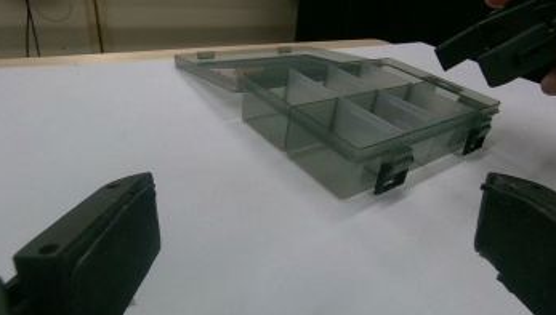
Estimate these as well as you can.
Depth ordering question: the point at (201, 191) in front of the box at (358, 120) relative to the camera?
Yes.
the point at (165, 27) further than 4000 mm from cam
No.
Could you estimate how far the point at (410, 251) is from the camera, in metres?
0.197
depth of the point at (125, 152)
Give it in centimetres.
24.3
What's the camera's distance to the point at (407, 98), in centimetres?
32.4
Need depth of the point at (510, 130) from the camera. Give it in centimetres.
36.6
